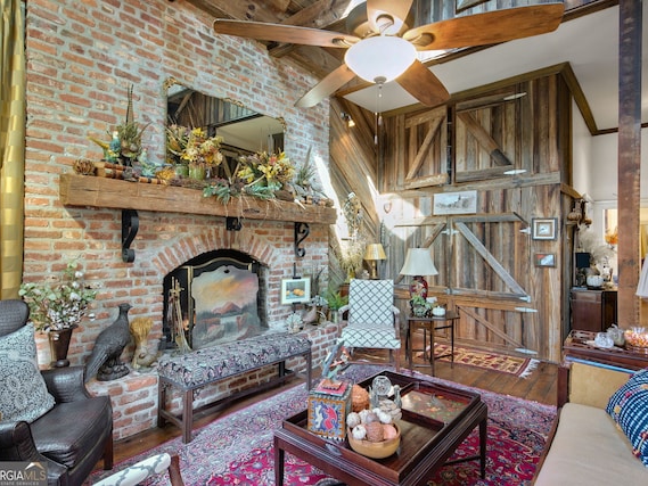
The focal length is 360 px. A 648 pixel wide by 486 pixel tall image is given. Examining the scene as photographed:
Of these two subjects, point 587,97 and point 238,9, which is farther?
point 587,97

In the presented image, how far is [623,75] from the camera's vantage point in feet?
8.94

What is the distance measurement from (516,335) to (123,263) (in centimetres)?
417

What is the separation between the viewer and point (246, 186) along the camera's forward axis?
3274 mm

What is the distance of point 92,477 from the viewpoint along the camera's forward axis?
2.05 m

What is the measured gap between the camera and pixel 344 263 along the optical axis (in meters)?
4.90

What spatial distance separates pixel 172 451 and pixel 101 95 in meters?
2.51

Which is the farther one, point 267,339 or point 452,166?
point 452,166

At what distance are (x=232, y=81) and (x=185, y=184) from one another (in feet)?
4.40

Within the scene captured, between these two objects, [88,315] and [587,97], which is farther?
[587,97]

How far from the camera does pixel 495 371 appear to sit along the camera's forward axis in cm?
367

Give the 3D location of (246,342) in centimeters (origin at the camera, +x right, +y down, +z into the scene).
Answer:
(-66, 85, 313)

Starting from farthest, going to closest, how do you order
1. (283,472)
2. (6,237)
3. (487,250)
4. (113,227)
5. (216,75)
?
(487,250)
(216,75)
(113,227)
(6,237)
(283,472)

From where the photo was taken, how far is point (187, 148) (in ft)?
9.85

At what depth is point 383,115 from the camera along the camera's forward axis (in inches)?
220

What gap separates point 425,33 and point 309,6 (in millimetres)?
2094

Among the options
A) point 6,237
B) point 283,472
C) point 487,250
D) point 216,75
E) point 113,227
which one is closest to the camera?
point 283,472

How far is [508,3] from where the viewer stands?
2982 mm

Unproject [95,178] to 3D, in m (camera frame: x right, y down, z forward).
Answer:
(-1.48, -0.42, 2.42)

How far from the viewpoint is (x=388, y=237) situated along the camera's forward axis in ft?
18.0

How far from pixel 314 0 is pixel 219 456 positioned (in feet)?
13.6

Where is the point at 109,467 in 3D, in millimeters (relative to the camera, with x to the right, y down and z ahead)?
(-1207, 1270, 2104)

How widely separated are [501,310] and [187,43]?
172 inches
